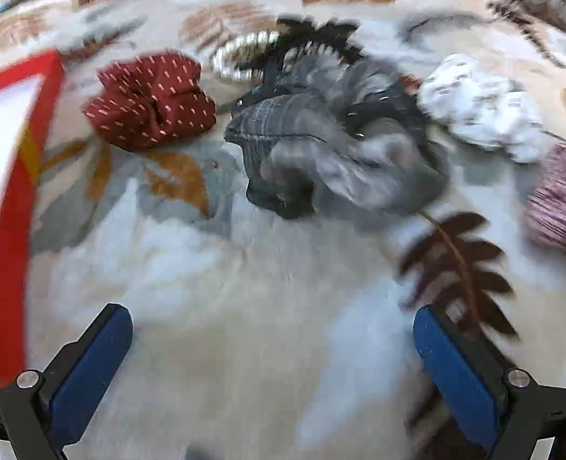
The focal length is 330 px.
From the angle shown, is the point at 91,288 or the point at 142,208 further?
the point at 142,208

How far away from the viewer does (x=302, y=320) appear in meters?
0.119

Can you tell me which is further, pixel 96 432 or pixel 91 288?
pixel 91 288

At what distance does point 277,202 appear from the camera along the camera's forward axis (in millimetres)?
149

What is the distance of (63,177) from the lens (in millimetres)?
158

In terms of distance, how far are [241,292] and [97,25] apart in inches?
14.44

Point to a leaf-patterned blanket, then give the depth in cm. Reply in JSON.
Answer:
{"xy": [222, 291], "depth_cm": 12.5}

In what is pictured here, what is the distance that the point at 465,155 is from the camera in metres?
0.173

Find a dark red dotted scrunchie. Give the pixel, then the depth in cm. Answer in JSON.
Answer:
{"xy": [152, 107], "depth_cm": 15.9}

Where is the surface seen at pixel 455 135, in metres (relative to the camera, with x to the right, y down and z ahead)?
(0.105, -0.055, 0.175)

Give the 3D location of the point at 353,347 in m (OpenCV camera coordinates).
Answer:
(0.025, 0.042, 0.113)

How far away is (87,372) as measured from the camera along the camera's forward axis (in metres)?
0.074

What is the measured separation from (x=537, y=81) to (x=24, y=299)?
420mm

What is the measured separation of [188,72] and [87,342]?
0.479 ft

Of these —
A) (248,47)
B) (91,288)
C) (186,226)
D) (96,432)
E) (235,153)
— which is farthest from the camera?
(248,47)

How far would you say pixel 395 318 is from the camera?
0.119 m

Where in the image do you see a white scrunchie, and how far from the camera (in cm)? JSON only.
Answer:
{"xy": [482, 107], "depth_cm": 15.8}

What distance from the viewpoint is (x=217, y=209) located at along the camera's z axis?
0.489ft

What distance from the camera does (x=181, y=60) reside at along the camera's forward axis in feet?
0.553

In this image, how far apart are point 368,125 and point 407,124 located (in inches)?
0.70
